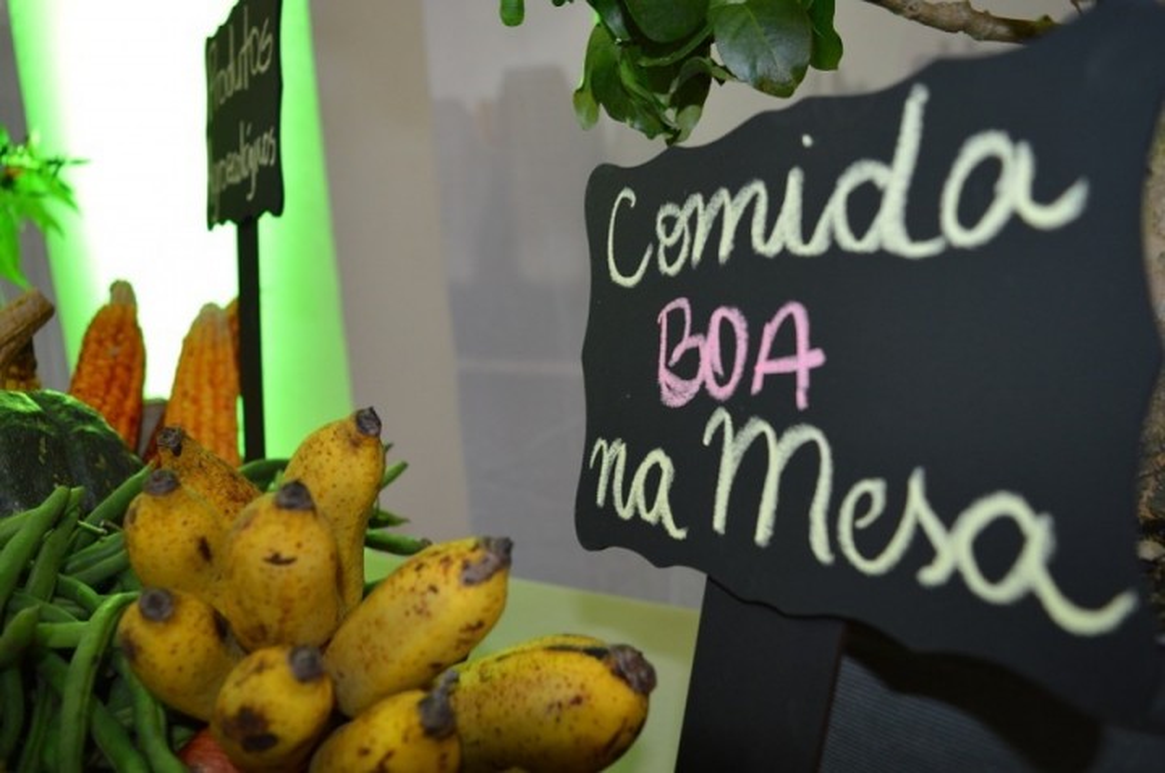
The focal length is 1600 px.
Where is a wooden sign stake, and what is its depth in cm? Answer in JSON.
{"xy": [249, 343], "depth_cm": 113.9}
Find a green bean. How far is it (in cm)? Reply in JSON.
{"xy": [54, 552], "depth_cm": 75.3}
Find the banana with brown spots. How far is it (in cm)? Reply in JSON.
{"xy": [343, 485], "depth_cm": 70.3}
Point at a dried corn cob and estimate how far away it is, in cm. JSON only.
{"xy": [114, 364], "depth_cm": 125.6}
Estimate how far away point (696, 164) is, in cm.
67.0
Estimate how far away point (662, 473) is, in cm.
67.5
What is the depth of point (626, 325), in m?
0.710
